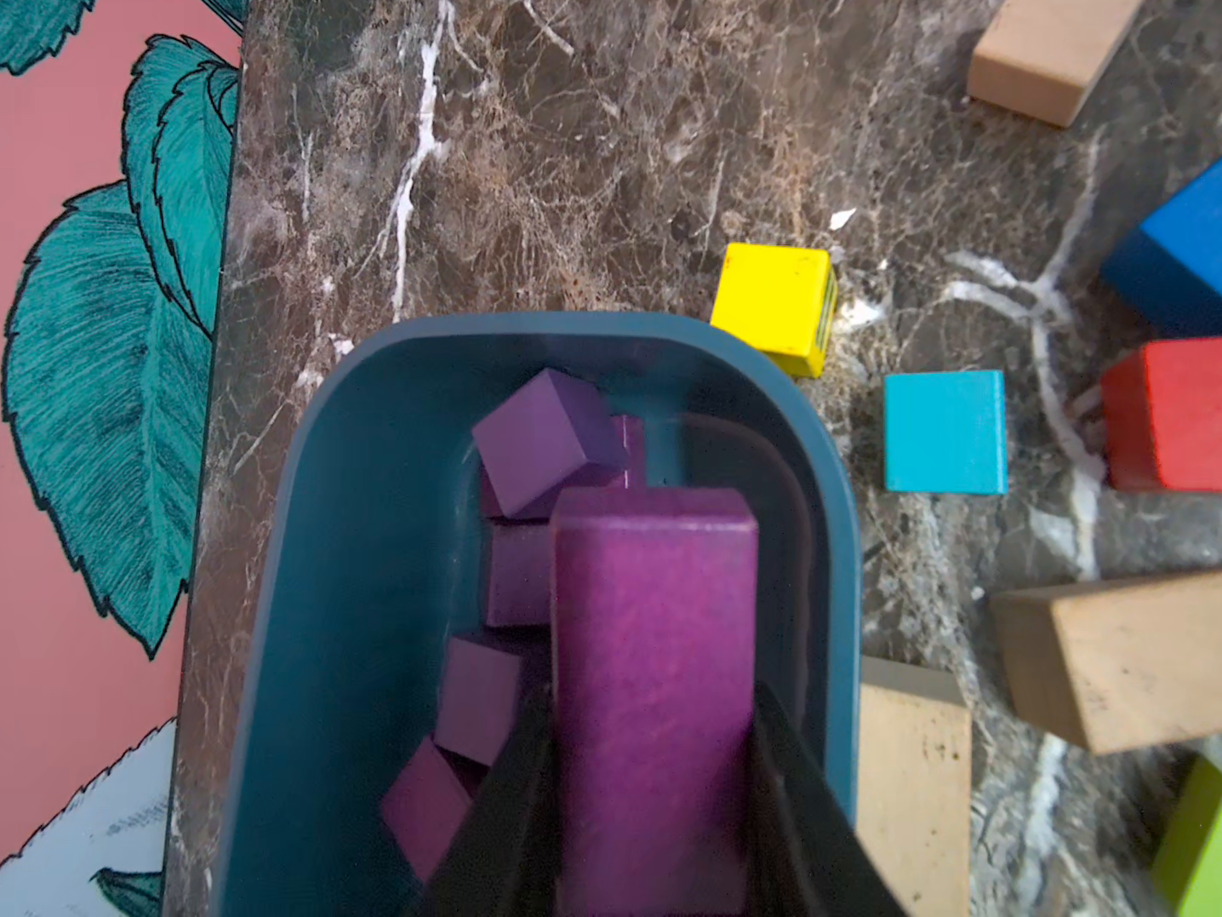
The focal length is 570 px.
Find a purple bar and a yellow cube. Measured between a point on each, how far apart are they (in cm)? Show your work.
Purple bar: pixel (653, 549), depth ≈ 8.0 cm
Yellow cube: pixel (779, 287), depth ≈ 15.9 cm
Difference in the image plane ≈ 5.9 cm
Depth difference = 15.9 − 8.0 = 7.9 cm
Straight-line distance = √(difference in the image plane² + depth difference²) = √(5.9² + 7.9²) = 9.9 cm
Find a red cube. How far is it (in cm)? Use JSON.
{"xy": [1221, 411], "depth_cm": 11.6}
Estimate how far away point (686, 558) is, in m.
0.081
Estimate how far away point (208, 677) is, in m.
0.270
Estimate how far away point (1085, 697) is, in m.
0.123
